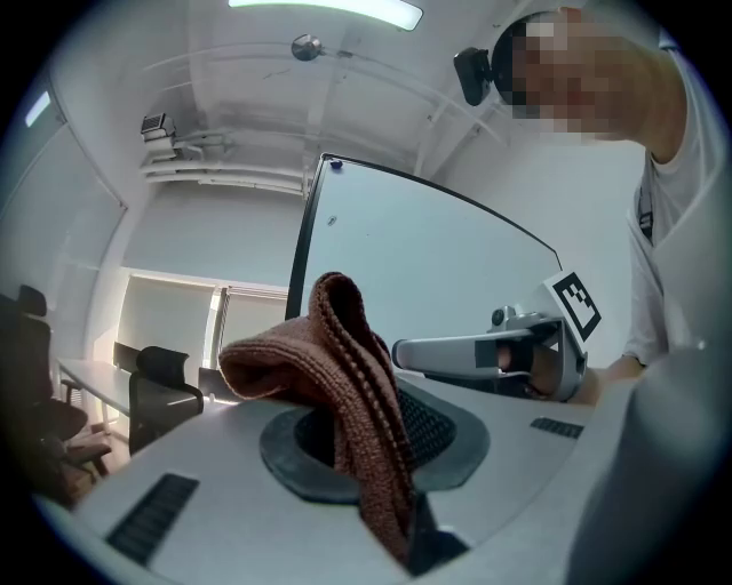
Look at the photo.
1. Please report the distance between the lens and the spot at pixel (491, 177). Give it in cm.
The camera is 137.0cm from the spot at pixel (491, 177).
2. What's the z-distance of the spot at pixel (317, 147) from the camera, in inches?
About 69.8in.
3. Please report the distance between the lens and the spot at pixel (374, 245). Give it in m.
Estimated at 0.311m.
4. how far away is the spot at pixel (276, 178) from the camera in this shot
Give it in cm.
The depth is 146.8cm.
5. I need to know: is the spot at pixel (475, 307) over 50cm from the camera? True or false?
false
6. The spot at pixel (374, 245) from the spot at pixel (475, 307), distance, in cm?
Just about 25.5cm.
